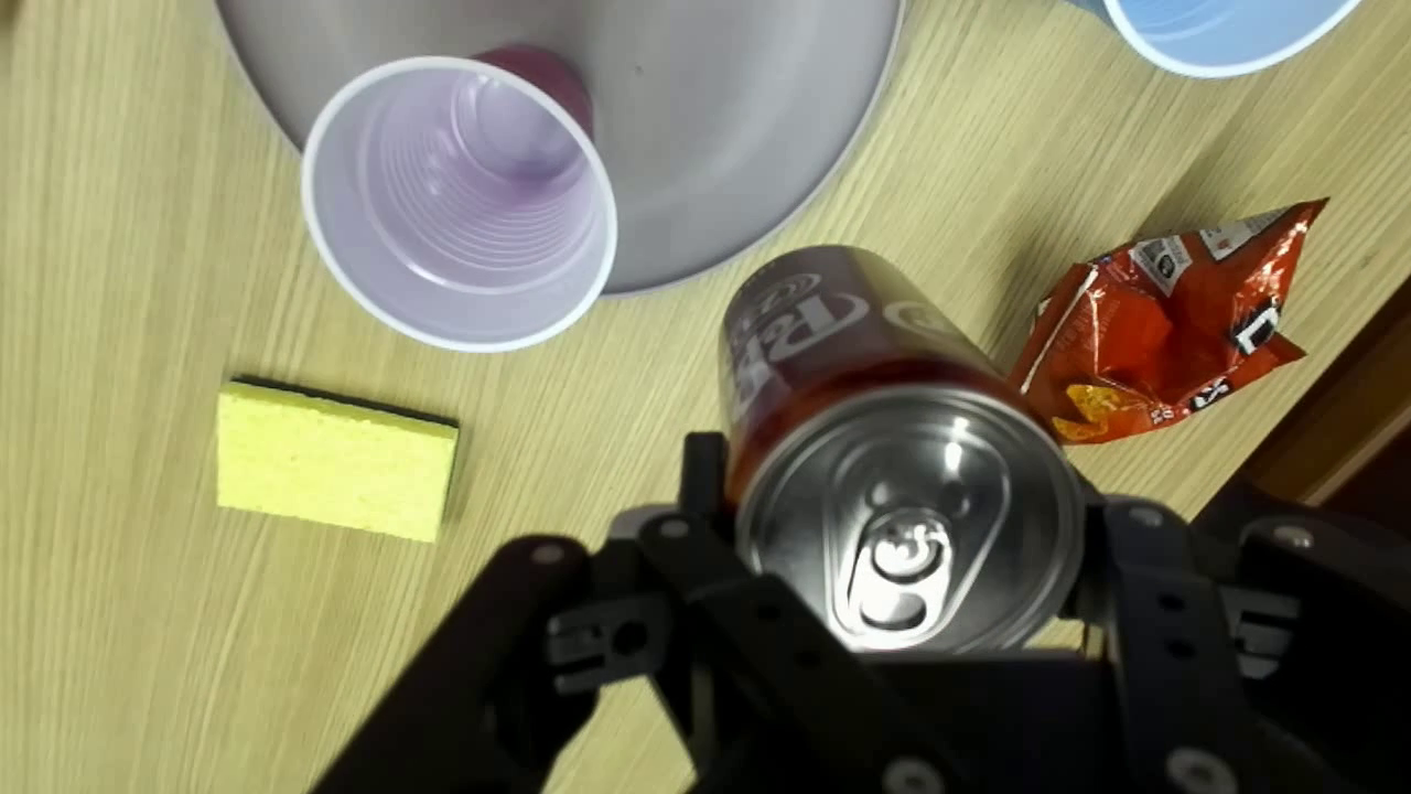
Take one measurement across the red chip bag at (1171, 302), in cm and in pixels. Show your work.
Actual size ≈ 8.1 cm
Edge pixels: (1152, 240), (1205, 407)
Size in pixels = √((1205 − 1152)² + (407 − 240)²) = 175 px
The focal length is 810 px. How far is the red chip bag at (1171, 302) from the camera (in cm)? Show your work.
Depth = focal length × actual size ÷ size in pixels = 810 × 8.1 ÷ 175 = 37.5 cm
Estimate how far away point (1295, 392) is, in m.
0.449
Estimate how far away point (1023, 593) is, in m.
0.135
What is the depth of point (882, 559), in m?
0.132
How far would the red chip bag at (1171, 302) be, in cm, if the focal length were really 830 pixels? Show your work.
Depth = focal length × actual size ÷ size in pixels = 830 × 8.1 ÷ 175 = 38.4 cm
